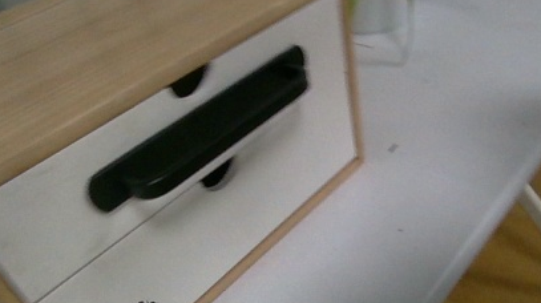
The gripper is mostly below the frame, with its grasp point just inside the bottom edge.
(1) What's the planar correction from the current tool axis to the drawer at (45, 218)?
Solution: Move the gripper 165 millimetres to the left and 102 millimetres down.
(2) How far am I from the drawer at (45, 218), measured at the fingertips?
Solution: Looks like 266 millimetres.
